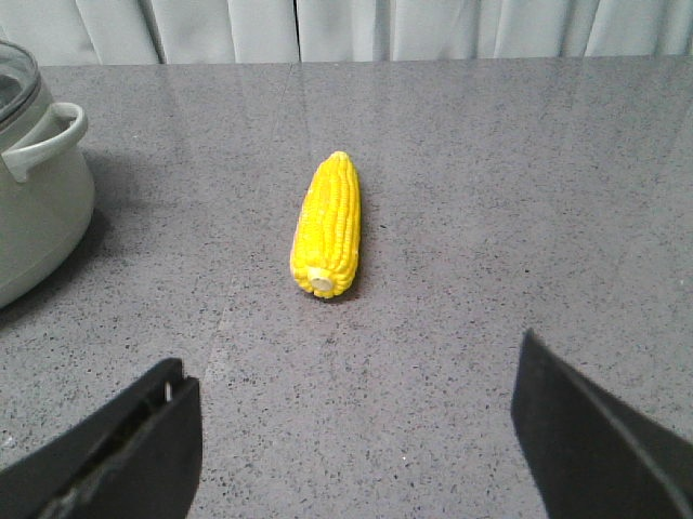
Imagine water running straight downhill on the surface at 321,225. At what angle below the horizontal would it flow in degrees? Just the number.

0

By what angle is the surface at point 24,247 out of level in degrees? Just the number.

89

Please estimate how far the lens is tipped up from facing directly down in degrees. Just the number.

47

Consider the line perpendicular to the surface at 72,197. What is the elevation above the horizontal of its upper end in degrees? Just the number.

2

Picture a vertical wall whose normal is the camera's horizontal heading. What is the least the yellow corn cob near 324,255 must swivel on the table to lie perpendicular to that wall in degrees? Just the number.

5

